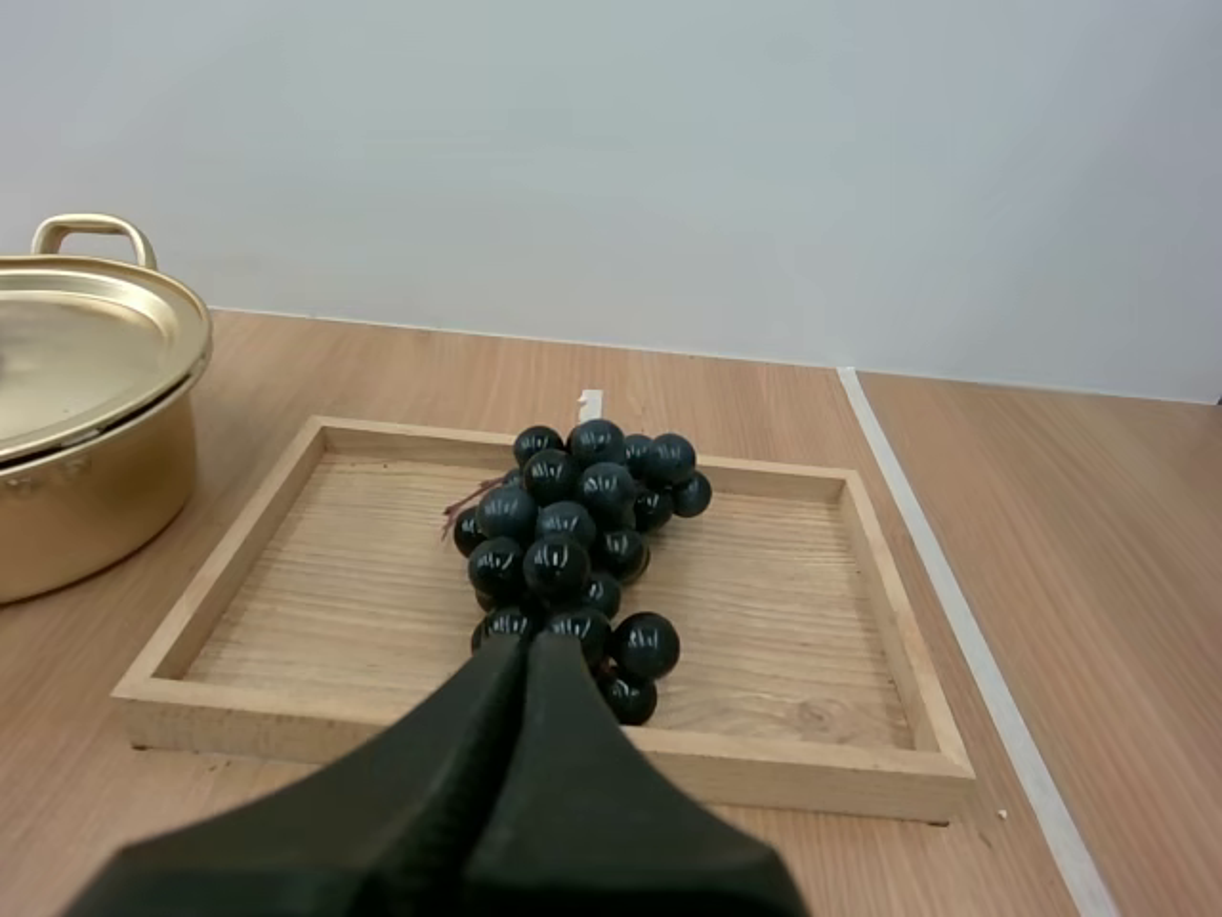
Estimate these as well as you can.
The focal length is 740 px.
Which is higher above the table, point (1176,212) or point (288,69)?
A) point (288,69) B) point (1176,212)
A
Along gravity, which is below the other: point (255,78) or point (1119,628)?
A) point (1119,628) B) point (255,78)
A
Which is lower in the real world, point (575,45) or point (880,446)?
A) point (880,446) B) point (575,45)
A
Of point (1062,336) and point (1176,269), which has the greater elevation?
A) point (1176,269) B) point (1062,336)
A
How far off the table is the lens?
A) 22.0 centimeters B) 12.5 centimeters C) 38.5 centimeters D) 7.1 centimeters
A
